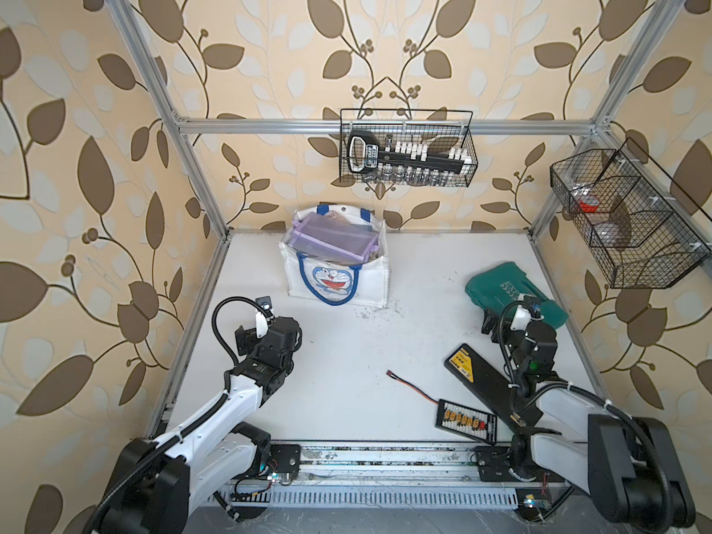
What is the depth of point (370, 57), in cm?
81.7
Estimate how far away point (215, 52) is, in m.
0.814
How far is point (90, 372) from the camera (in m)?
0.673
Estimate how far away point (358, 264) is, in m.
0.849
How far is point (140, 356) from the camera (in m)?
0.825
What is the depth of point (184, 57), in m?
0.823
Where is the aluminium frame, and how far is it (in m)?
(308, 463), 0.764 m
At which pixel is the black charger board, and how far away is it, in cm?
(459, 420), 79.8 cm
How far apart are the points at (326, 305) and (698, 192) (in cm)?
87.9
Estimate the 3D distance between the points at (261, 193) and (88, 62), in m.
0.538
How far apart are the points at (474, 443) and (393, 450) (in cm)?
19.5
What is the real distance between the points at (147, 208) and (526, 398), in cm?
100.1
